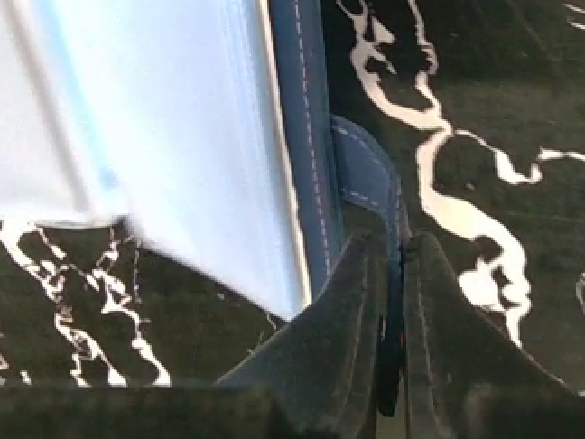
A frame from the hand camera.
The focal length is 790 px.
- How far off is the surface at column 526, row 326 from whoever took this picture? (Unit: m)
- 0.225 meters.
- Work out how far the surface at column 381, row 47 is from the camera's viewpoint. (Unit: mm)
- 177 millimeters.
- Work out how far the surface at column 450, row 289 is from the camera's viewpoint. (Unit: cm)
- 11.1 centimeters.
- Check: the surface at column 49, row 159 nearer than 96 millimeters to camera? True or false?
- False.
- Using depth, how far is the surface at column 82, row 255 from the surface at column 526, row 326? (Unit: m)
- 0.136 meters.
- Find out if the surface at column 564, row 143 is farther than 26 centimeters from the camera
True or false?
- False.
